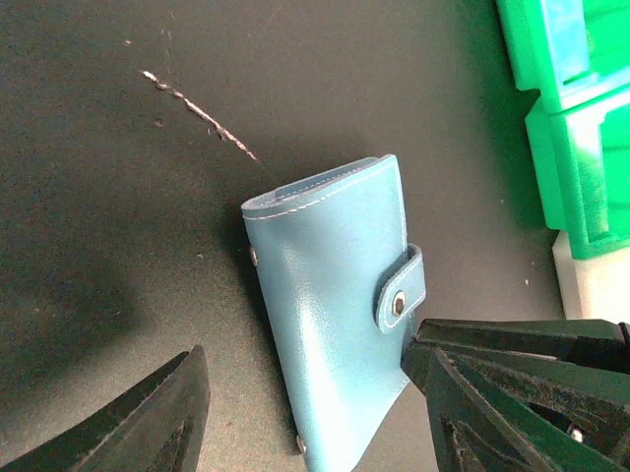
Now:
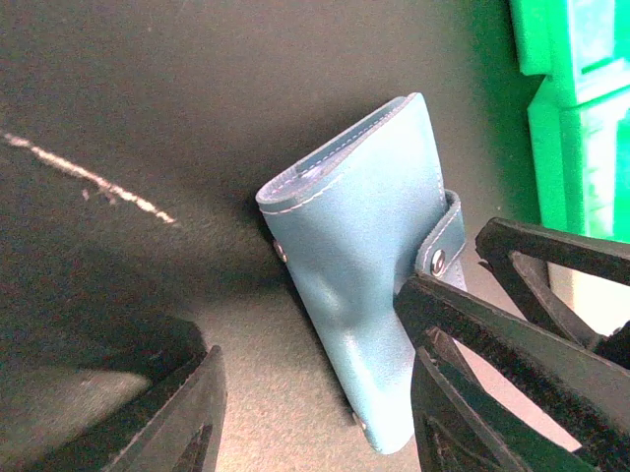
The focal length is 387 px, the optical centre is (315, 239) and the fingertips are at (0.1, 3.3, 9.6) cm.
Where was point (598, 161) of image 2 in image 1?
[586, 159]
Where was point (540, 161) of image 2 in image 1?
[539, 162]
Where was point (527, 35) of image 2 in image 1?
[518, 58]
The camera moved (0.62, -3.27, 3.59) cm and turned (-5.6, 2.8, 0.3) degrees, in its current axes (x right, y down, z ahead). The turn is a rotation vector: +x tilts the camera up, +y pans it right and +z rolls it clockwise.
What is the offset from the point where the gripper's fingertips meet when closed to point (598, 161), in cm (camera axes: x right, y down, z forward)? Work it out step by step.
In image 1: (586, 159)
Lens distortion: small
With the camera's turn undone = (586, 159) rotated by (5.6, -2.8, -0.3) degrees = (565, 121)
Shift in y = 121 − 161 = -40 px
Pixels from centre = 121 − 239 = -118 px
Depth = (focal length × move down − pixels from centre × move ahead) ÷ shift = (387 × (-3.27) − (-118) × 3.59) ÷ (-40) = (-1265.49 − (-423.62)) ÷ (-40) = -841.87 ÷ (-40) = 21.0 cm
Right of the camera ≈ 15.5 cm
Down from the camera ≈ -4.3 cm
From the fingertips = (right, down, depth) − fingertips = (15.5, -4.3, 21.0) − (0.1, 3.3, 9.6) = (15.4, -7.6, 11.4) cm
Would the fingertips close on that exact spot? no
